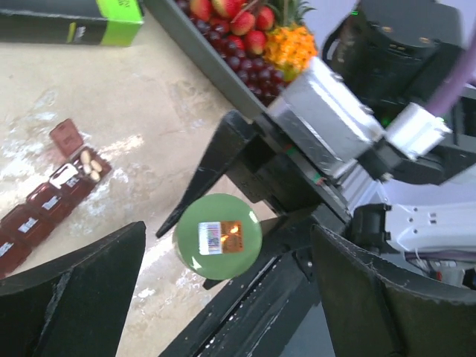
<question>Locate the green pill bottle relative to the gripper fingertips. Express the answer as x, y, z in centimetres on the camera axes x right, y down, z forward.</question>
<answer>-0.6, 0.7, 1.9</answer>
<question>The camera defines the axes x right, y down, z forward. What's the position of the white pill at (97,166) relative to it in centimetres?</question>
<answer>-16.6, -1.6, 32.8</answer>
